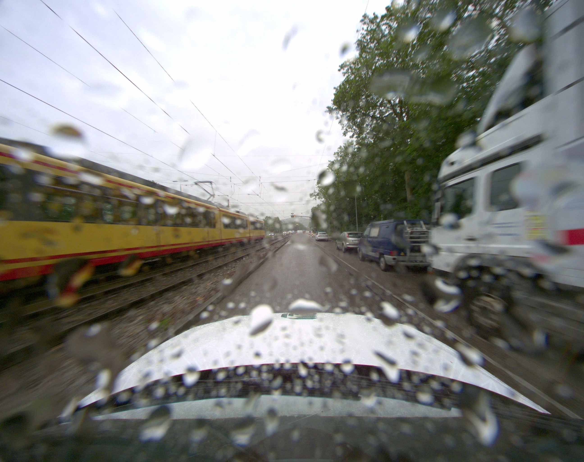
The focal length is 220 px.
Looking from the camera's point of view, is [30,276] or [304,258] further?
[304,258]

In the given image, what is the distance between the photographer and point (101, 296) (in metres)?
5.40

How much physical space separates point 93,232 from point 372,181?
22.2 m

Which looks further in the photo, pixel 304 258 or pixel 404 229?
pixel 304 258

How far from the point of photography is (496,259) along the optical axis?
9.40 ft

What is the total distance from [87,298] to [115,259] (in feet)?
7.87

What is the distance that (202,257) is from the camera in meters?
14.6

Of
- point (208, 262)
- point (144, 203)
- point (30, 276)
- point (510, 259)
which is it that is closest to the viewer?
point (510, 259)

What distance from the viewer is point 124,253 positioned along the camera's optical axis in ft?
24.9

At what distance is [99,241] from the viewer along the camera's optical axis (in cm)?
661

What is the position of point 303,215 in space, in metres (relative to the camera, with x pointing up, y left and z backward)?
(3.85, -2.05, -58.78)

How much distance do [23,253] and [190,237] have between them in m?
7.15

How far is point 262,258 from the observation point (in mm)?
11384

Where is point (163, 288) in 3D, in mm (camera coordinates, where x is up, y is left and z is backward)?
(-1497, 3408, -5638)

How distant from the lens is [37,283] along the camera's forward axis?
5673mm

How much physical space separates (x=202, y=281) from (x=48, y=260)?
11.7 ft

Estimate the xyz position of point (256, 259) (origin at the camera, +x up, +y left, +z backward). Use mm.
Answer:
(-1510, 2038, -11372)

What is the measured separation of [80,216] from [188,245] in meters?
5.85

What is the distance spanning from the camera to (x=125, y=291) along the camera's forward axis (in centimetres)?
600

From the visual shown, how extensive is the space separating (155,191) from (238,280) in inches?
241

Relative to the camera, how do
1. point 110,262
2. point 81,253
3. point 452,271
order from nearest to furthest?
point 452,271
point 81,253
point 110,262

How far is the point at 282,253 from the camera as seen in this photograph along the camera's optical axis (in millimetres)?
15013
